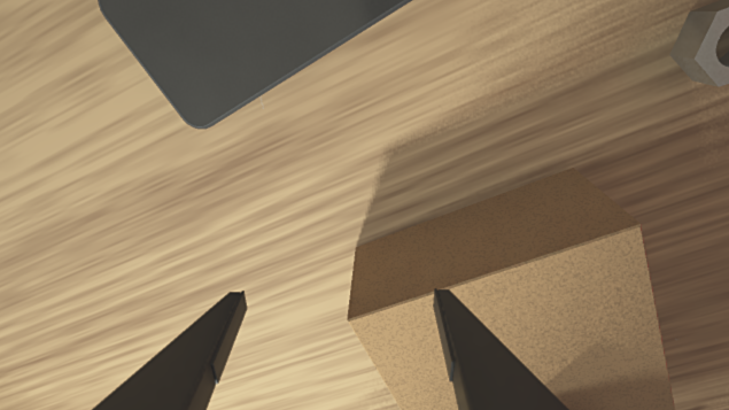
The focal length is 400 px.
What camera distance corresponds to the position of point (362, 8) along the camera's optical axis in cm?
17.8

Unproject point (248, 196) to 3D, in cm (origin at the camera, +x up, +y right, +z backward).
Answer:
(0.5, -6.6, -23.0)

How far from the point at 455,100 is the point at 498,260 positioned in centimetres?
8.2

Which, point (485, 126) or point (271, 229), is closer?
point (485, 126)

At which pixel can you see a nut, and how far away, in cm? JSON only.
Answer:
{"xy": [702, 44], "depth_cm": 17.0}

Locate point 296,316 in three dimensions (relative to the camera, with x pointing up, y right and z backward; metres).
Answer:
(-0.074, -0.045, -0.266)

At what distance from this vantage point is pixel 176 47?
18.8cm

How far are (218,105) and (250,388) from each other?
21.1 cm

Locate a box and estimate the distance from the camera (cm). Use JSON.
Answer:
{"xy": [527, 289], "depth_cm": 17.2}

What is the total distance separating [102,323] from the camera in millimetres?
277

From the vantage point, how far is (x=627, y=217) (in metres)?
0.163

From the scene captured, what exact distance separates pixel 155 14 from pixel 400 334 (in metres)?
0.183

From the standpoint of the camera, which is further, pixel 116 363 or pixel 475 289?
pixel 116 363

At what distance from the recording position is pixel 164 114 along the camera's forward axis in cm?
21.1

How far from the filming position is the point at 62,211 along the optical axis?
239 mm

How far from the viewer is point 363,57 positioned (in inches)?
7.65

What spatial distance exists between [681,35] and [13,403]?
50.0cm

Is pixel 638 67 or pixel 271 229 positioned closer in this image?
pixel 638 67

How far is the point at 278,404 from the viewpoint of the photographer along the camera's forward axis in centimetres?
30.5
